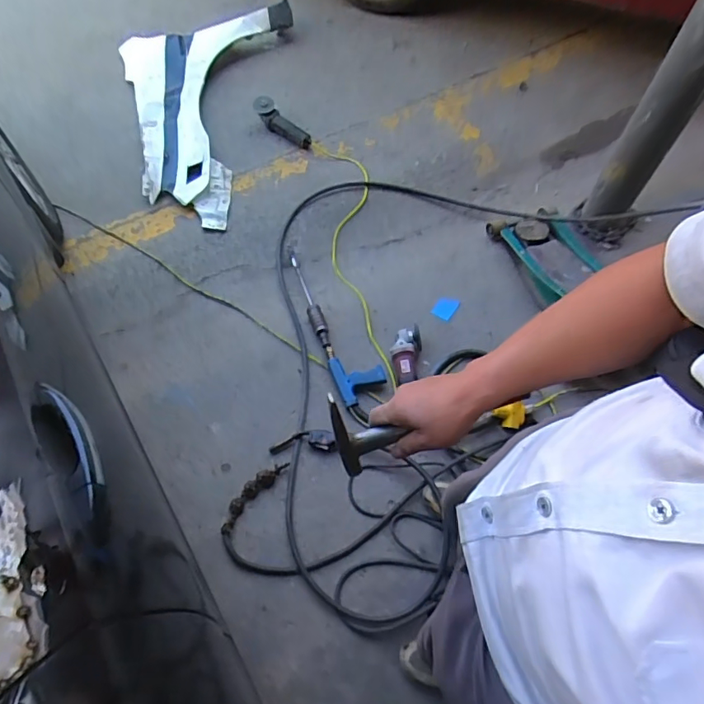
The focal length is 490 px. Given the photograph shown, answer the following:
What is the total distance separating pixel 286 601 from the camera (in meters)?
1.18

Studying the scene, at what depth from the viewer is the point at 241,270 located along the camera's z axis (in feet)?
5.57

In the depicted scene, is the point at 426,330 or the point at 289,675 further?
the point at 426,330

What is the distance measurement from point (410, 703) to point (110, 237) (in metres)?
1.68

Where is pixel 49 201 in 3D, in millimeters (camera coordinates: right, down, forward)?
(-1058, -520, 1702)

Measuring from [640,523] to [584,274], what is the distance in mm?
1442

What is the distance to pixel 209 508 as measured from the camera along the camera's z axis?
131.4 centimetres

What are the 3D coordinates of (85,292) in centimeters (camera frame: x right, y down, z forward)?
(-90.3, -19.9, 163.6)

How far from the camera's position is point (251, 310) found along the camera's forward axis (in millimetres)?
1627

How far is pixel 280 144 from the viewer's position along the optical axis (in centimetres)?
189.6

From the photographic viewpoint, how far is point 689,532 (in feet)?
0.82

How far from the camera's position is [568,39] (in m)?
2.33

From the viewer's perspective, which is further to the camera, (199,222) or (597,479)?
(199,222)

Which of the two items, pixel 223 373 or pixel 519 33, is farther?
pixel 519 33

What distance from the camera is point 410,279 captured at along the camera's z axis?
5.536 ft

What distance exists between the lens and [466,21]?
2.31m

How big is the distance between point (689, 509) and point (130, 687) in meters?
0.94

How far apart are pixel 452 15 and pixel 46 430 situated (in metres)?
2.46

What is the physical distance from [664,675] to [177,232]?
176.3cm

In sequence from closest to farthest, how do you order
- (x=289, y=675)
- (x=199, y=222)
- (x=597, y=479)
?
(x=597, y=479), (x=289, y=675), (x=199, y=222)

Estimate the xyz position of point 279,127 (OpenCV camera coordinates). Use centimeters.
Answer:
(-28.0, -83.9, 189.8)

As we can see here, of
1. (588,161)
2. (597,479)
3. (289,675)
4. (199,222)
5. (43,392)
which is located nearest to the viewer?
(597,479)

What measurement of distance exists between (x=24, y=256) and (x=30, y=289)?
3.30 inches
